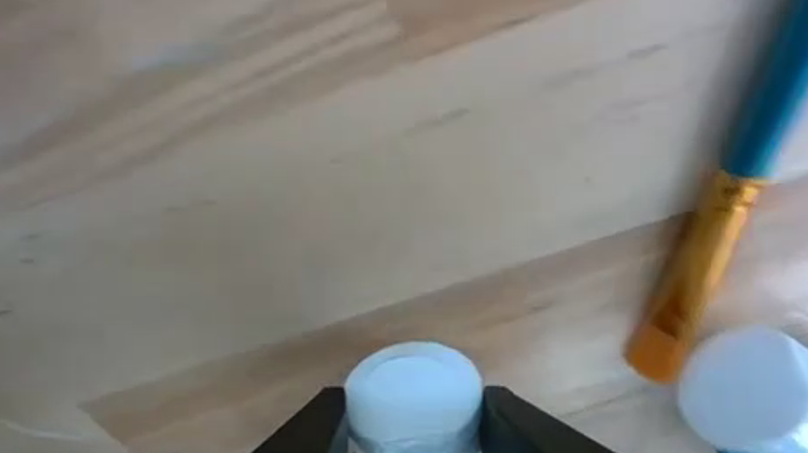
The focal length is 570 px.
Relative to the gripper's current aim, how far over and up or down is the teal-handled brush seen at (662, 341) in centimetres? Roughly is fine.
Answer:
5 centimeters right, 1 centimeter up
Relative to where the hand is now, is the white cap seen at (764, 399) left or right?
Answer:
Right
